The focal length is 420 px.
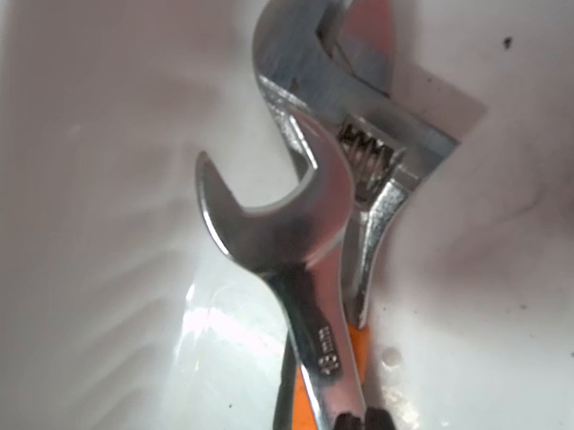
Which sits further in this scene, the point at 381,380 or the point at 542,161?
the point at 381,380

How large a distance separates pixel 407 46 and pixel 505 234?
0.055 m

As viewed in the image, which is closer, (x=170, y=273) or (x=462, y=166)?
(x=462, y=166)

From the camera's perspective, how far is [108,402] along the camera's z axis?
13.8 centimetres

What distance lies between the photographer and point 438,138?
9.6 centimetres

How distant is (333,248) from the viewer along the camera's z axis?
91mm

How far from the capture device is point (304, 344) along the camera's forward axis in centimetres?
9.3

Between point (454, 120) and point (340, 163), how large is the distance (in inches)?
1.35

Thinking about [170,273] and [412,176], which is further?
[170,273]

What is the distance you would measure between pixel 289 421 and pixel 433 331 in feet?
0.154

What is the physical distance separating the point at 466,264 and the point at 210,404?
0.304 feet

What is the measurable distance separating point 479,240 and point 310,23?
70 millimetres

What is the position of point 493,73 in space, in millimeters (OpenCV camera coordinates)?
(53, -34, 98)

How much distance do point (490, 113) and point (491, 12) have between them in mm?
23

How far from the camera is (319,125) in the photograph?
0.326 ft

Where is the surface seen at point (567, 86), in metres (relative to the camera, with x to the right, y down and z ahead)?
(0.071, -0.030, 0.094)

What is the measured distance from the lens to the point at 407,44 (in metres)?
0.100

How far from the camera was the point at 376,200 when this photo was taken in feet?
0.338

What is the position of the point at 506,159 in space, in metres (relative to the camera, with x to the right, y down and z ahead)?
(0.059, -0.014, 0.103)

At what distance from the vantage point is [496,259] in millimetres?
110

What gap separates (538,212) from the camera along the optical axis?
10.4 cm
